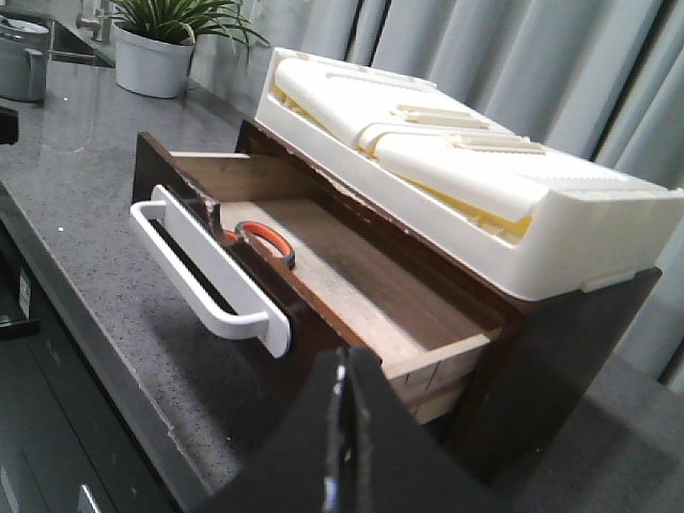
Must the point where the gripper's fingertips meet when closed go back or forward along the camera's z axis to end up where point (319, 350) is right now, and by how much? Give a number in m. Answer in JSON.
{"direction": "forward", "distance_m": 0.166}

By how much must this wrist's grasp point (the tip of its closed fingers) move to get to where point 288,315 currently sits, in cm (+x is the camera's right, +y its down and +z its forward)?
(-3.5, 0.9, 18.7)

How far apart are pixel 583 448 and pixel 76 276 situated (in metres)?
0.560

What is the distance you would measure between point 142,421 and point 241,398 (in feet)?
0.274

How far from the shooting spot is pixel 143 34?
3.871 ft

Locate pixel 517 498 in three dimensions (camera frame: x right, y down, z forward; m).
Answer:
(0.150, 0.221, 0.461)

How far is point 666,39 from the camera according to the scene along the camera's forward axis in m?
0.733

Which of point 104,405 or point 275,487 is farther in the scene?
point 104,405

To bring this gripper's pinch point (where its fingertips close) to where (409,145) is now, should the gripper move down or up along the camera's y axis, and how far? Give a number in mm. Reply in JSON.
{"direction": "up", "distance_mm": 105}

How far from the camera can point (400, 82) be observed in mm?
577

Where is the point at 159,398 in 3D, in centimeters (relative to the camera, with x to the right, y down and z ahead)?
(-15.8, 13.0, 44.7)

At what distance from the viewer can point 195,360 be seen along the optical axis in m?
0.498

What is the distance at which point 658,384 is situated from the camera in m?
0.715

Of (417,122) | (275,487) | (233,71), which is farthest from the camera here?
(233,71)

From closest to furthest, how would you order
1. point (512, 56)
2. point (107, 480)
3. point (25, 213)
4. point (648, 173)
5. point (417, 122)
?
point (417, 122)
point (107, 480)
point (25, 213)
point (648, 173)
point (512, 56)

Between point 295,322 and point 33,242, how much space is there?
1.511ft

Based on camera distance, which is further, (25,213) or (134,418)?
(25,213)

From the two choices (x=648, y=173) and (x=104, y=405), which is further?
(x=648, y=173)

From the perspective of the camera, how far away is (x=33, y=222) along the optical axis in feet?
2.042

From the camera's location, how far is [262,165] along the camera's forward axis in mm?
537

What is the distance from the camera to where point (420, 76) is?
1.029 meters

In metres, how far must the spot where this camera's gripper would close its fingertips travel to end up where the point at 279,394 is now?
0.213

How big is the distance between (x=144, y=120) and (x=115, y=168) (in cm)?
27.3

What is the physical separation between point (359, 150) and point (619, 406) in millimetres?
471

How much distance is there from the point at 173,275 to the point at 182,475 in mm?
174

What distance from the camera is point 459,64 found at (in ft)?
3.081

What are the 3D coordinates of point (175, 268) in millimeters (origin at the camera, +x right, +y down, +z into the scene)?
(-109, 15, 337)
